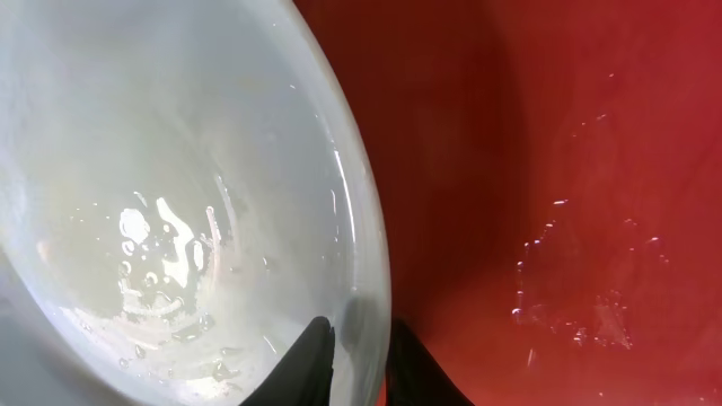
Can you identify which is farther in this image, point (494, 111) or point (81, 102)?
point (81, 102)

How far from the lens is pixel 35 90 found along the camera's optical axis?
0.114 metres

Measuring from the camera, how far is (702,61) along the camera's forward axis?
67 mm

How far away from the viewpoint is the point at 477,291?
3.60 inches

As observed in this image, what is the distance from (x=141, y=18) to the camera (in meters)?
0.099

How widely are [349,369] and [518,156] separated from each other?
0.226 feet

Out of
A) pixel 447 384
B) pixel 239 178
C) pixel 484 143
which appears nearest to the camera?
pixel 447 384

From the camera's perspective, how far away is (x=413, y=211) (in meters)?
0.091

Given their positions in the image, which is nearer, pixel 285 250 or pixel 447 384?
pixel 447 384

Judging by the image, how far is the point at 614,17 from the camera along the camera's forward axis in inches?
2.72

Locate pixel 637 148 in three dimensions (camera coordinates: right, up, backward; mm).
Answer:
(57, 11, -73)

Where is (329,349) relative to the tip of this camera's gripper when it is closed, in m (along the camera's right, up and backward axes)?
(-0.006, 0.002, 0.013)

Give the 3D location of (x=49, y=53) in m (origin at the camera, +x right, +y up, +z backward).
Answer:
(-0.094, 0.045, -0.110)

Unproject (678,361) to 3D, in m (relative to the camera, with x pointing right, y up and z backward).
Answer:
(0.071, -0.036, -0.081)

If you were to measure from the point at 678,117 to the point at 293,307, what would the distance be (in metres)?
0.099

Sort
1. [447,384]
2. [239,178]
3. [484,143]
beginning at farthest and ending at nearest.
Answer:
[239,178] > [484,143] > [447,384]

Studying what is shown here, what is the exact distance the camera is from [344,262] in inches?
3.78

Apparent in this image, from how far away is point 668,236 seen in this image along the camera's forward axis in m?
0.075

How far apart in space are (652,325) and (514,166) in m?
0.047

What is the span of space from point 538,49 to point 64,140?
138 millimetres

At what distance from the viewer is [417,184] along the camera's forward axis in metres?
0.089

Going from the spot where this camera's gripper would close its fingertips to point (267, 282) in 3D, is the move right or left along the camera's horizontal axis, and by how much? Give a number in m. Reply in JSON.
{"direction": "left", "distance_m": 0.026}

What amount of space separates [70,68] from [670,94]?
0.153 meters

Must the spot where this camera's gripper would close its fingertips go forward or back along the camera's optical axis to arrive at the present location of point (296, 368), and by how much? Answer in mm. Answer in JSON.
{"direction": "back", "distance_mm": 28}

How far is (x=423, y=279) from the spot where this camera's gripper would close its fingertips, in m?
0.023

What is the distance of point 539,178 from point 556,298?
29 millimetres

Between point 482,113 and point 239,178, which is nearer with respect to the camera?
point 482,113
